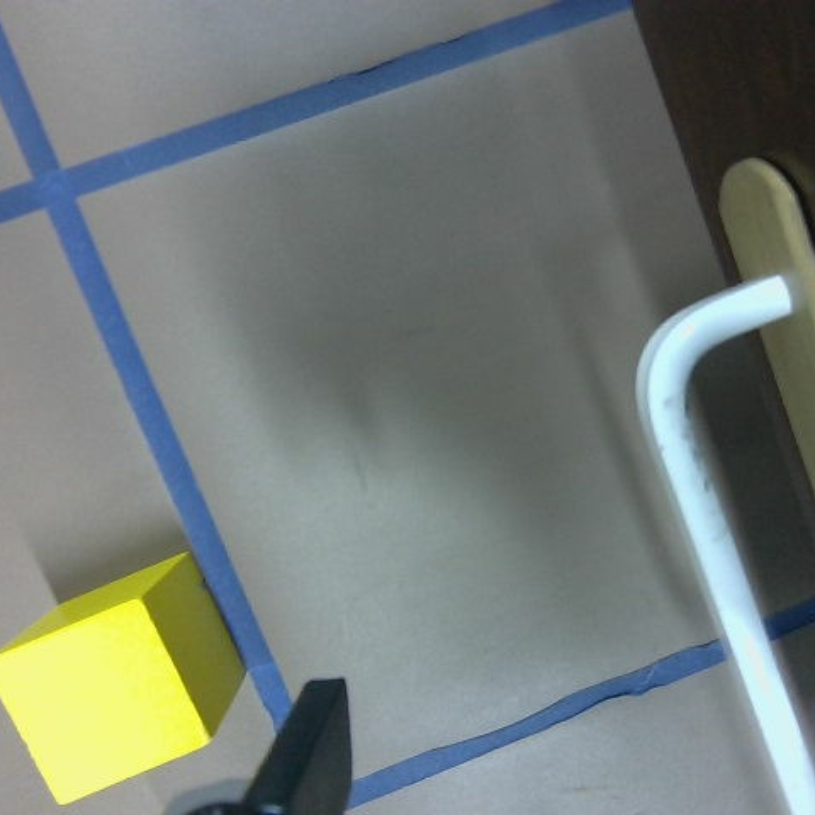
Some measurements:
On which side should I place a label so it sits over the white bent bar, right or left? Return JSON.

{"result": "right"}

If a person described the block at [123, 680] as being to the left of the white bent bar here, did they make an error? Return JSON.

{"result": "no"}

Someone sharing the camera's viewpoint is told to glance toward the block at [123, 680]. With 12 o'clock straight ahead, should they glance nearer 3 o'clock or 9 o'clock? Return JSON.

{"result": "9 o'clock"}

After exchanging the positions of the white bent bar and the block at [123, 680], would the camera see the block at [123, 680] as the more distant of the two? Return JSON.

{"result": "no"}

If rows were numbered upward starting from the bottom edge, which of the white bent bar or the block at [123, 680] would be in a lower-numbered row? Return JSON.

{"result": "the block"}

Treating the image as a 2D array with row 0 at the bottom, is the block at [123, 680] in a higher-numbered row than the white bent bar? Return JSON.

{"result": "no"}

